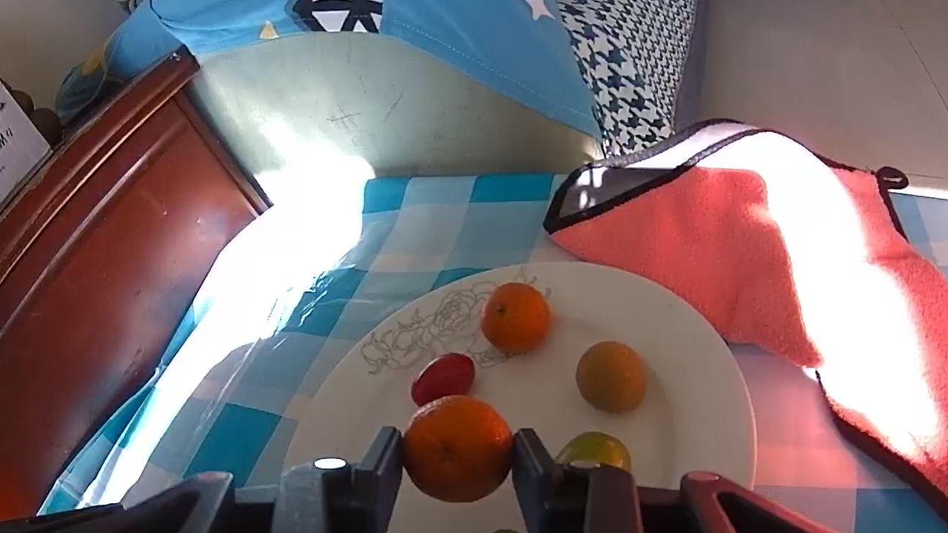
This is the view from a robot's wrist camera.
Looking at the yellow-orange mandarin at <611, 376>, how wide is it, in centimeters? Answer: Approximately 3 cm.
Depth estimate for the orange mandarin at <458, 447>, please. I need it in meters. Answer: Depth: 0.13 m.
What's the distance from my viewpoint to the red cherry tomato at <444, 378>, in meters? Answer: Close to 0.24 m.
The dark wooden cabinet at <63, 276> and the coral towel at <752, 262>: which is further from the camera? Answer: the dark wooden cabinet
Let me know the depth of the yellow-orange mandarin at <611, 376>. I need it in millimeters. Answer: 196 mm.
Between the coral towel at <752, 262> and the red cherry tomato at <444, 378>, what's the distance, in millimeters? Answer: Approximately 146 mm.
